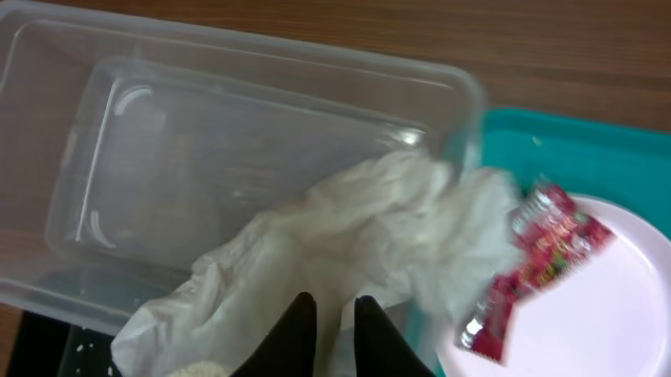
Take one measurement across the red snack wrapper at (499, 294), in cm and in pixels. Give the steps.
Actual span ~ 12.9 cm
Edges: (457, 343), (576, 207)
Span in the image = sqrt((576 - 457)**2 + (343 - 207)**2) = 181 px
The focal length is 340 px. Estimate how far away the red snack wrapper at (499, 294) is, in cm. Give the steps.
Distance = focal length * actual span / span in the image = 340 * 12.9 / 181 = 24.2 cm
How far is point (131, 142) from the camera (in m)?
0.31
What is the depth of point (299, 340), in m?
0.07
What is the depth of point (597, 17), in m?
0.28
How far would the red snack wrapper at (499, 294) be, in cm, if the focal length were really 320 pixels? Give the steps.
Distance = focal length * actual span / span in the image = 320 * 12.9 / 181 = 22.8 cm
